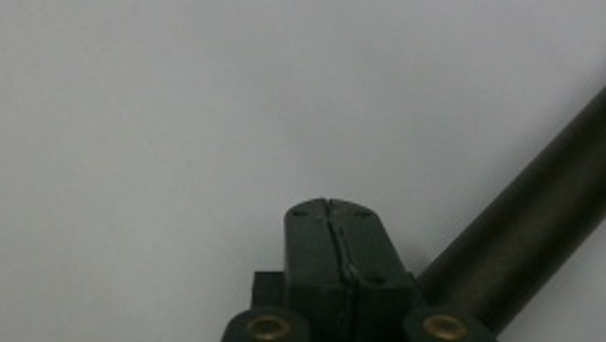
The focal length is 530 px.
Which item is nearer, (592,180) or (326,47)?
(592,180)

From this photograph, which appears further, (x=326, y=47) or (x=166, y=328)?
(x=326, y=47)

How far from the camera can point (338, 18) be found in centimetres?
14.3

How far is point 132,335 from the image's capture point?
116 millimetres

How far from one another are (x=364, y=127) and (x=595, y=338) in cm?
7.0

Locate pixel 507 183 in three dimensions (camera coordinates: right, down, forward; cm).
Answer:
(4.8, 0.3, 12.6)

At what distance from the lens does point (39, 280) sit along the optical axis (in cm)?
12.2

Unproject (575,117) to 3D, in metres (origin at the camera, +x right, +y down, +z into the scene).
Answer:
(0.065, -0.012, 0.129)

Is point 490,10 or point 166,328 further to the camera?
point 490,10

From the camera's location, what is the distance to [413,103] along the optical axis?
134 mm

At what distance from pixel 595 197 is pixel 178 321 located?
0.317 ft

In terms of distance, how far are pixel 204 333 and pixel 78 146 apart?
0.191 feet

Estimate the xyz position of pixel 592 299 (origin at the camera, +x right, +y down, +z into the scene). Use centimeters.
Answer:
(6.4, 2.8, 11.6)

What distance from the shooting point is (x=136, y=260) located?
0.122 m

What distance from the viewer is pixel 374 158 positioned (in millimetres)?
129

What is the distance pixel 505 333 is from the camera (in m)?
0.105

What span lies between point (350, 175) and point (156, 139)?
50 mm

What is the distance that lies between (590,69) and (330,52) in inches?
2.54

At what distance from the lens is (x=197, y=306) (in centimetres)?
11.8

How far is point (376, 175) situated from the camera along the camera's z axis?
0.419ft
